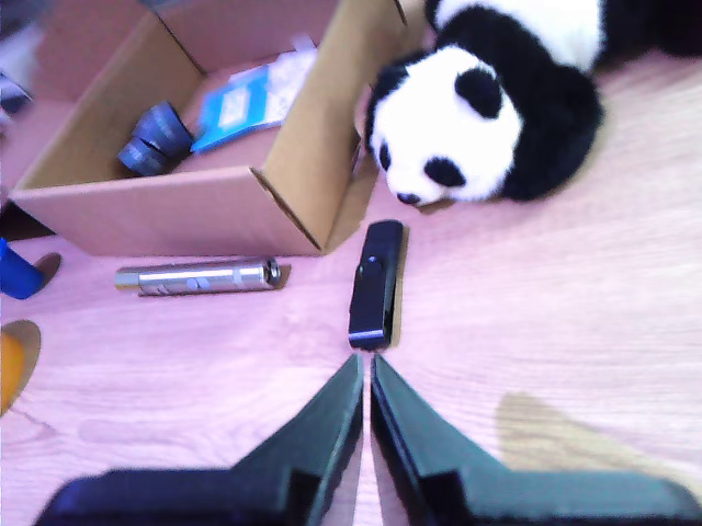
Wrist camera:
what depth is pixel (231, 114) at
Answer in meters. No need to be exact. ~0.39 meters
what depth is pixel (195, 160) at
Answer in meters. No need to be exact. ~0.38 meters
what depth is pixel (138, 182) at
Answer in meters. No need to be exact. ~0.26 meters
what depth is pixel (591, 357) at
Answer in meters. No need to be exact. ~0.19 meters
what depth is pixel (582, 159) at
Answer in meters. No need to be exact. ~0.23 meters
